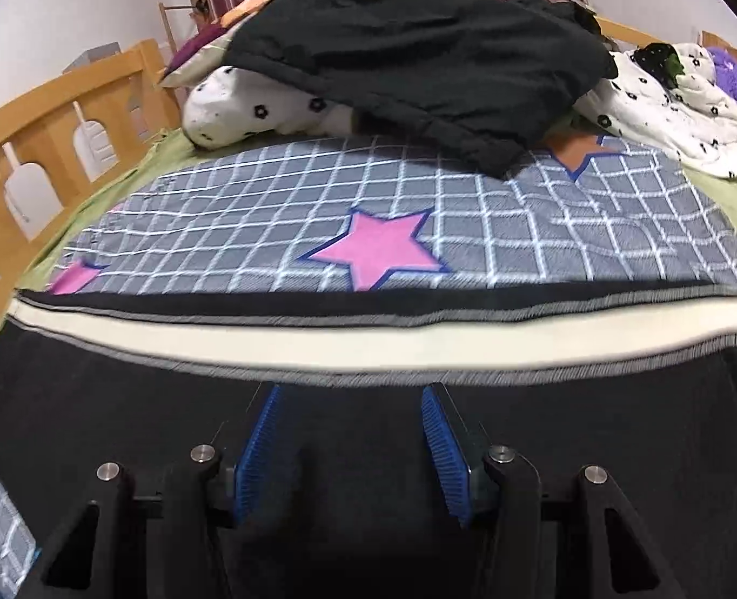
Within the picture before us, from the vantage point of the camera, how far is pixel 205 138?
546mm

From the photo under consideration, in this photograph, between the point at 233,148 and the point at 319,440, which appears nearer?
the point at 319,440

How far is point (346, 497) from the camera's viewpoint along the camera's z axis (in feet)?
0.45

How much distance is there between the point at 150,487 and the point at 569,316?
21.1cm

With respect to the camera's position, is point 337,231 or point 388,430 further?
point 337,231

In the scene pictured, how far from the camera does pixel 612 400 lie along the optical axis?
0.14 meters

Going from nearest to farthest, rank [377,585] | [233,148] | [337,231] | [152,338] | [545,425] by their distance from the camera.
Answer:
[377,585] → [545,425] → [152,338] → [337,231] → [233,148]

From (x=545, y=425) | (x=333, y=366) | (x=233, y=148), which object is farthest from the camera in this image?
(x=233, y=148)

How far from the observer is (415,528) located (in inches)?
4.80

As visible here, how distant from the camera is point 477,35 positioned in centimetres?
28.9

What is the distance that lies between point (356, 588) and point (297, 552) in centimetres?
3.3

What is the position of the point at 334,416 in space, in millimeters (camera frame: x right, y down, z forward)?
(-17, 60, 165)

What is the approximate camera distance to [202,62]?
1.581ft

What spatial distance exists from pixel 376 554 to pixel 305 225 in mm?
285

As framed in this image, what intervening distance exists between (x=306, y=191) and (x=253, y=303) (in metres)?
0.20

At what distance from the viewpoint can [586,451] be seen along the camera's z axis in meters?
0.13

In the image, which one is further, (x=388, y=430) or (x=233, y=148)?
(x=233, y=148)

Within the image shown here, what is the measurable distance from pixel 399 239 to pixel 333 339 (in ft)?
0.39

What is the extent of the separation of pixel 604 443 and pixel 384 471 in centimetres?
11.3

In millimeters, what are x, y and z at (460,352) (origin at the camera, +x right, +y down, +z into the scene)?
(51, 29, 179)

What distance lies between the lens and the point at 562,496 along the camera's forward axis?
62 mm

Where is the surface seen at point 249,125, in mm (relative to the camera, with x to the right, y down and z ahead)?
(-199, -297, 486)

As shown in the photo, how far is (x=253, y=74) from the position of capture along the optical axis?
16.96 inches
